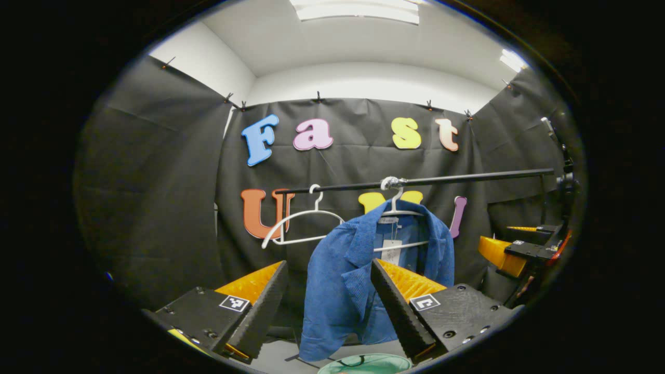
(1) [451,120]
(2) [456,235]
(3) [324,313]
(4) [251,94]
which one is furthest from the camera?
(4) [251,94]

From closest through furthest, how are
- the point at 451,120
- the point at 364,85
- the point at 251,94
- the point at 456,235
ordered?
the point at 456,235 < the point at 451,120 < the point at 364,85 < the point at 251,94

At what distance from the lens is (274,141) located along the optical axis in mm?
899

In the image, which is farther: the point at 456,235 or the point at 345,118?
the point at 345,118

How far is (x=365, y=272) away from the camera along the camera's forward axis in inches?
11.53

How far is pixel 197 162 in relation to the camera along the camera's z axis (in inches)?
26.26

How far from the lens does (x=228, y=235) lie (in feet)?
2.586

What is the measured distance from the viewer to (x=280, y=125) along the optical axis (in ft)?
3.071

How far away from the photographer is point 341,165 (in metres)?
0.852

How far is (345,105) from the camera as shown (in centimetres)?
97.2

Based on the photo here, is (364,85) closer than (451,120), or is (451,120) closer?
(451,120)

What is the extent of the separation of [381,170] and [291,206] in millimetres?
509

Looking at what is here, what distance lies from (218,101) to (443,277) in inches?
62.72

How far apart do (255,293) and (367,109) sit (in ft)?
3.707

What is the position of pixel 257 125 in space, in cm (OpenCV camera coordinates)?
(-48.5, -47.0, 93.0)

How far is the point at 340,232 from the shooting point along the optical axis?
0.339 meters

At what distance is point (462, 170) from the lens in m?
0.754

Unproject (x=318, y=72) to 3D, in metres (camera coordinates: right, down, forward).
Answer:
(-0.215, -2.065, 1.963)

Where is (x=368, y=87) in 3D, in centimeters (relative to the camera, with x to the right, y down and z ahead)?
(46.2, -146.5, 169.2)

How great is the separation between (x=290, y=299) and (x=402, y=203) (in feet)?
2.861

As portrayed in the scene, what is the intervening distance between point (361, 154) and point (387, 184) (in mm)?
530

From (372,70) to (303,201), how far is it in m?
2.395

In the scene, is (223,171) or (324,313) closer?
(324,313)
